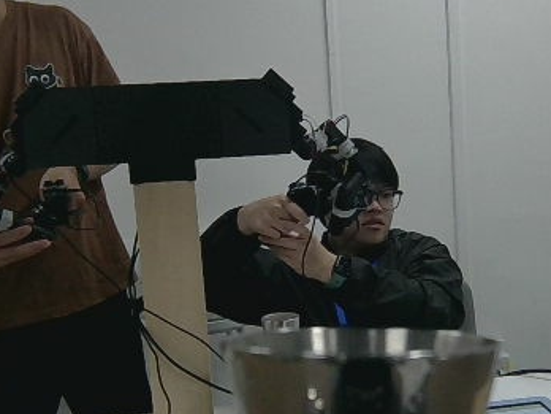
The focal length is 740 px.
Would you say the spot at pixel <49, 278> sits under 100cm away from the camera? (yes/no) no
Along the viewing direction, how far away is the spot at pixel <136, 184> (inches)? 44.8
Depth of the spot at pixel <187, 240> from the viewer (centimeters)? 114.8
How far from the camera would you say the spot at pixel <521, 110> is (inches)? 101.5
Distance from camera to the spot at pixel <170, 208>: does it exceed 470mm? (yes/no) yes
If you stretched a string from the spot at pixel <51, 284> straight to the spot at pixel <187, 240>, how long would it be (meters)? 0.495
